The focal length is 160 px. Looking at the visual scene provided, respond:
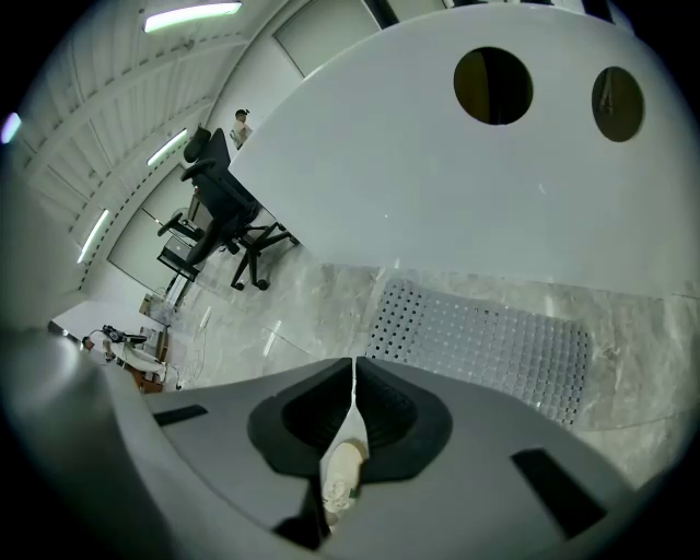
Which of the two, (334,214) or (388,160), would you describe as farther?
(334,214)

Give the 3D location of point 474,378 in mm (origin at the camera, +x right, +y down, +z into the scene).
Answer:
(294, 244, 319)

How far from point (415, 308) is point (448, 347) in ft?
0.485

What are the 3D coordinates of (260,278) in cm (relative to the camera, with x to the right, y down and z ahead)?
(-67.4, -1.3, 109.3)

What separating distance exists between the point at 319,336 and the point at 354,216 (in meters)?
0.450

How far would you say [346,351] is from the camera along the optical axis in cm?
52.7

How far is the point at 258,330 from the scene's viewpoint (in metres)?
0.816

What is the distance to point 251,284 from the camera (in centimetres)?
113.9

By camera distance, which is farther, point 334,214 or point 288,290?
point 288,290

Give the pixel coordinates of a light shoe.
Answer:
(341,473)

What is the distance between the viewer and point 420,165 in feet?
0.810

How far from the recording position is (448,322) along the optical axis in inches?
16.54

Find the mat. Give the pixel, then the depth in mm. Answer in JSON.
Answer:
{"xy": [481, 343], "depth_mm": 349}

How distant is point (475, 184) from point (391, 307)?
1.300ft

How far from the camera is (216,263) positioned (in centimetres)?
222.2

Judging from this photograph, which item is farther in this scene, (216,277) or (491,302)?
(216,277)

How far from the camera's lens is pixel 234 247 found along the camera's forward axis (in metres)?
0.959

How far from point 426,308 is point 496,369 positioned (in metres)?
0.251

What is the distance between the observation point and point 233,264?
162.1cm
